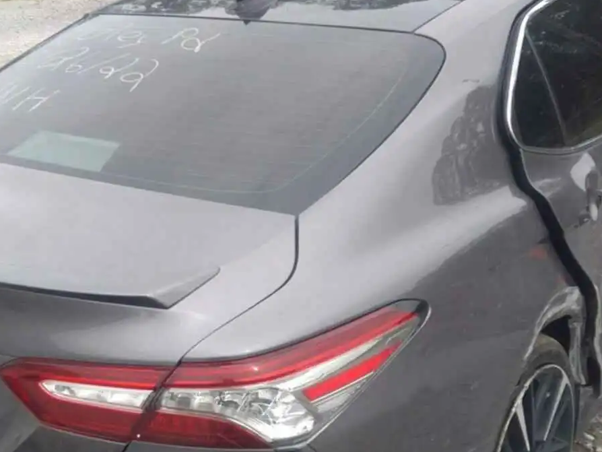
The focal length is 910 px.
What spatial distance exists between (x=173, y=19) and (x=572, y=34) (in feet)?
4.09

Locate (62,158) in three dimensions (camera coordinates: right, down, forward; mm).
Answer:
(-593, -167, 2275)

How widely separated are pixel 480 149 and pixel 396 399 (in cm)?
75

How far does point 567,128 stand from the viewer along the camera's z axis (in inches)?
103

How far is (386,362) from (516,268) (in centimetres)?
59

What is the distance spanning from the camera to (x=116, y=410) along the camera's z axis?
164cm

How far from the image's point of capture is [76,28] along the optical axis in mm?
3037

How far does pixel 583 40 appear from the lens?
9.58ft

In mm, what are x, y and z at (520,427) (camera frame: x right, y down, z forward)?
(580, 531, 2383)

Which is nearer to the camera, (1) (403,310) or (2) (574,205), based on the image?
(1) (403,310)

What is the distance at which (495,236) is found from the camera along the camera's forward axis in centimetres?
216

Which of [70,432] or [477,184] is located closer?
[70,432]

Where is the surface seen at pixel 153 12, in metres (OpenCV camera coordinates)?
(-0.47, -0.68, 2.93)

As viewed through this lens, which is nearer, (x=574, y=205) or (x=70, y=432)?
(x=70, y=432)

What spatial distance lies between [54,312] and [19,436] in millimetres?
270

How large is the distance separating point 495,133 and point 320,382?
95 cm

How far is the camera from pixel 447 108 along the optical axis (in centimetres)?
223

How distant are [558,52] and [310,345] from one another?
1498 mm

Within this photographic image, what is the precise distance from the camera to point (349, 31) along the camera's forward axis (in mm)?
2540

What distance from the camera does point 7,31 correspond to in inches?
513

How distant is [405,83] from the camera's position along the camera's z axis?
229 centimetres
